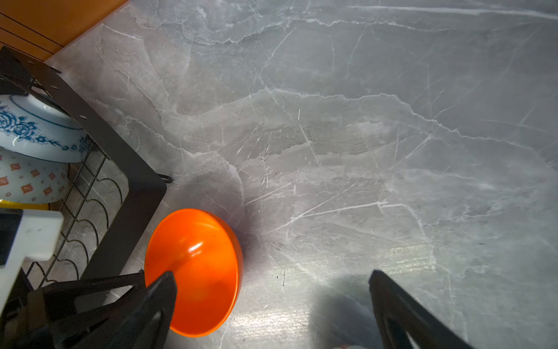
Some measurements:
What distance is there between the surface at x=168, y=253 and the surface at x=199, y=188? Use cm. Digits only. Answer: 8
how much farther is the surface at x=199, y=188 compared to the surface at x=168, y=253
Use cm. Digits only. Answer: 4
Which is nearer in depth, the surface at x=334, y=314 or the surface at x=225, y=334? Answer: surface at x=334, y=314
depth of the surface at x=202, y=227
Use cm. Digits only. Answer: 23
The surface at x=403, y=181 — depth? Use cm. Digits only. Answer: 19
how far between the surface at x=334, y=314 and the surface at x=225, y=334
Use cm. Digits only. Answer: 13
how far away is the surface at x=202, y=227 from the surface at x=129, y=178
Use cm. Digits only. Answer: 9
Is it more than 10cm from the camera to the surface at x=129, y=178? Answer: Yes
